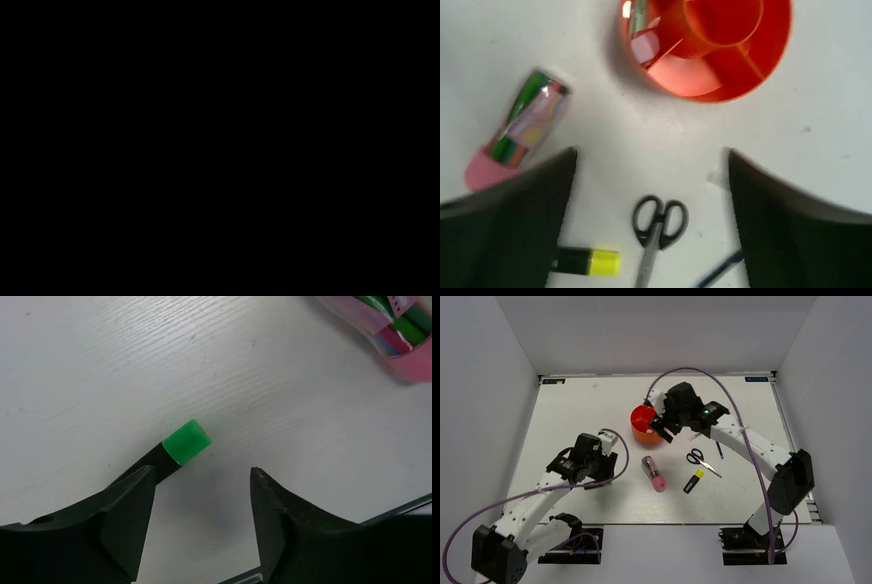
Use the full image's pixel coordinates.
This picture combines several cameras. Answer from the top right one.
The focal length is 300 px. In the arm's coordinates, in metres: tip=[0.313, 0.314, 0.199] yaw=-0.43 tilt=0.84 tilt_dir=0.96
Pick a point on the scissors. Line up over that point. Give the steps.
Scissors: pixel (659, 226)
Where the gripper would land: (625, 123)
Offset right in the picture ~ 0.038 m
Offset up in the picture ~ -0.122 m
Picture right, in the arm's axes = (cos(yaw), sin(yaw)) = (cos(-0.43), sin(-0.43)) = (0.909, -0.417)
Picture up, in the arm's axes = (-sin(yaw), cos(yaw)) = (0.417, 0.909)
Move = offset right * picture right + offset up * picture up = 0.038 * (0.909, -0.417) + (-0.122) * (0.417, 0.909) = (-0.016, -0.127) m
New position = tip + move = (0.313, 0.314) + (-0.016, -0.127) = (0.297, 0.187) m
Distance to move = sqrt((-0.016)**2 + (-0.127)**2) = 0.128 m
Already lined up (within 0.02 m)? 0.128 >= 0.02, so no
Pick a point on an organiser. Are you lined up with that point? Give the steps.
Organiser: pixel (765, 47)
Where the gripper would land: (625, 123)
Offset right in the picture ~ 0.123 m
Offset up in the picture ~ 0.075 m
Picture right, in the arm's axes = (cos(yaw), sin(yaw)) = (cos(-0.43), sin(-0.43)) = (0.909, -0.417)
Picture up, in the arm's axes = (-sin(yaw), cos(yaw)) = (0.417, 0.909)
Move = offset right * picture right + offset up * picture up = 0.123 * (0.909, -0.417) + 0.075 * (0.417, 0.909) = (0.143, 0.017) m
New position = tip + move = (0.313, 0.314) + (0.143, 0.017) = (0.456, 0.331) m
Distance to move = sqrt(0.143**2 + 0.017**2) = 0.144 m
Lined up (within 0.02 m)? 0.144 >= 0.02, so no
